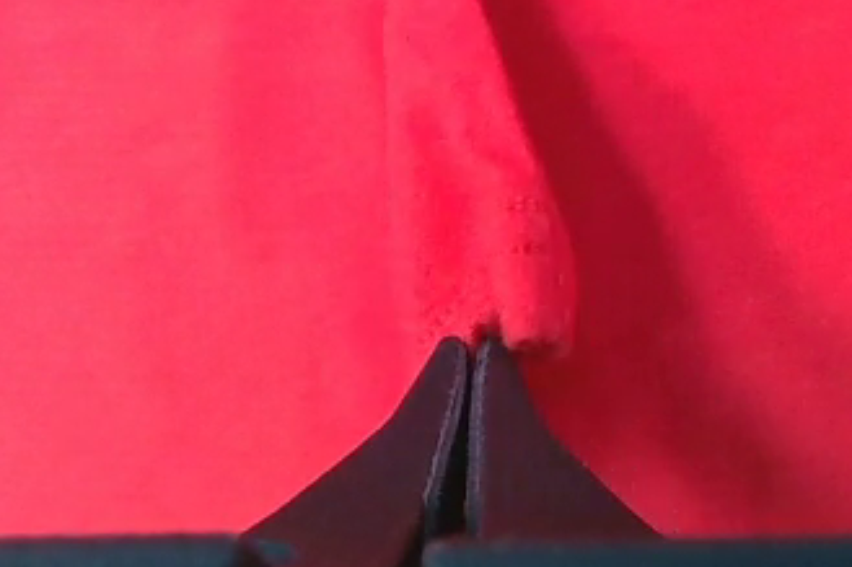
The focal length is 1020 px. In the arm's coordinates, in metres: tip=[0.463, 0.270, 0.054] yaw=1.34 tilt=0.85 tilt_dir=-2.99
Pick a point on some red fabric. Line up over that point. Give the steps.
Red fabric: at (785, 14)
Going straight down, the gripper lands at: (545, 326)
Gap right in the picture ≈ 0.040 m
Gap up in the picture ≈ 0.051 m
Picture right, in the arm's axes = (cos(yaw), sin(yaw)) = (cos(1.34), sin(1.34)) = (0.229, 0.973)
Picture up, in the arm's axes = (-sin(yaw), cos(yaw)) = (-0.973, 0.229)
Move = gap right × picture right + gap up × picture up = 0.040 × (0.229, 0.973) + 0.051 × (-0.973, 0.229) = (-0.040, 0.051) m
Goal = tip + move = (0.463, 0.270) + (-0.040, 0.051) = (0.423, 0.321) m
Length of the move = √((-0.040)² + 0.051²) = 0.065 m
Lined up before moving (within 0.02 m)? 0.065 ≥ 0.02, so no
